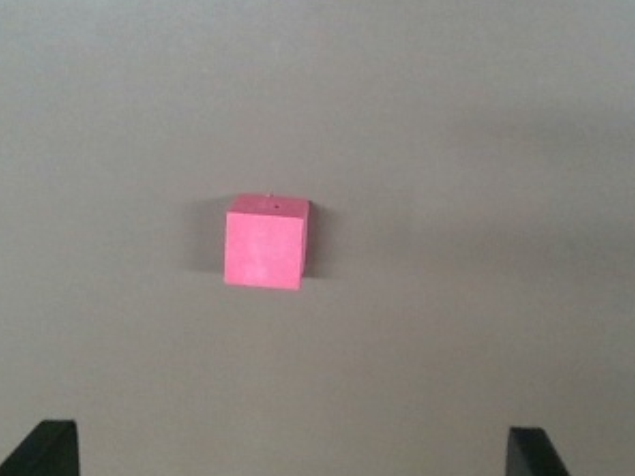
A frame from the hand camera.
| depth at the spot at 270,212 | 57 cm |
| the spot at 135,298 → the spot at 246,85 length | 21 cm |
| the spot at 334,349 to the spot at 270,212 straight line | 15 cm |
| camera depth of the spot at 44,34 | 59 cm |
